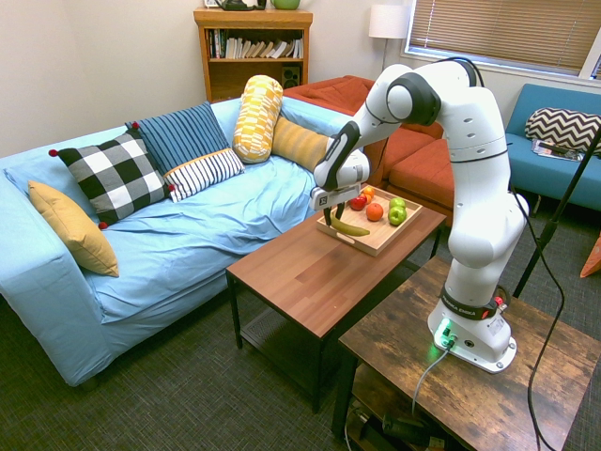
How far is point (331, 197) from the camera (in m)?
1.28
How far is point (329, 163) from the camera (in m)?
1.07
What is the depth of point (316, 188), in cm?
124.3
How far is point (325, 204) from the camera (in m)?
1.29
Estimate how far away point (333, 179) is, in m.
1.08
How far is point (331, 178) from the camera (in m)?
1.08
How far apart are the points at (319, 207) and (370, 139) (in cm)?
36.4
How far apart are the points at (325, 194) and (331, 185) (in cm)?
16.6
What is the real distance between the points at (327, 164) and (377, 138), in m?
0.17
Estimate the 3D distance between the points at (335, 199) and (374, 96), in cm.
45.3
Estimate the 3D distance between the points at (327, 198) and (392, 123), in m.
0.41
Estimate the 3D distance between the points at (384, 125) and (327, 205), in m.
0.42
